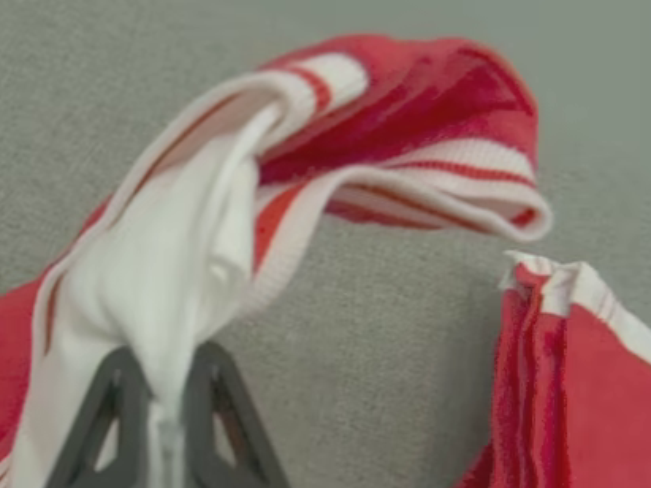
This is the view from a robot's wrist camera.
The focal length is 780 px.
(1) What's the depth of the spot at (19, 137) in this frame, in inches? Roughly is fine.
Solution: Depth: 11 inches.
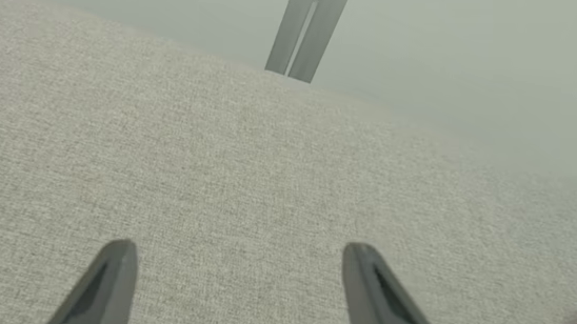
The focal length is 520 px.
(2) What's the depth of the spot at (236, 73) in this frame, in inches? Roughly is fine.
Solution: Depth: 17 inches.
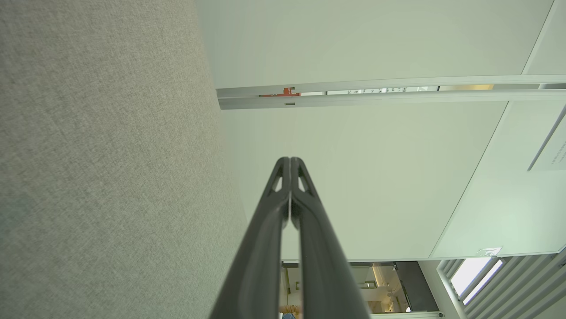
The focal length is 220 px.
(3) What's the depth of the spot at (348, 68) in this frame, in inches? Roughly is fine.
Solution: Depth: 26 inches.
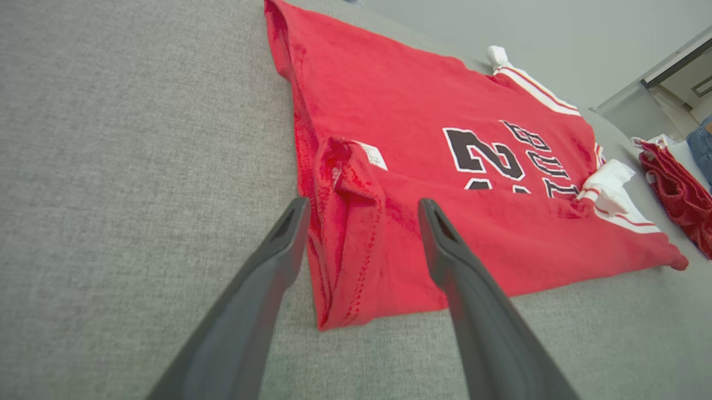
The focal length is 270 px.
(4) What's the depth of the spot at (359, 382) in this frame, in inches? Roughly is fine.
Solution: Depth: 5 inches.
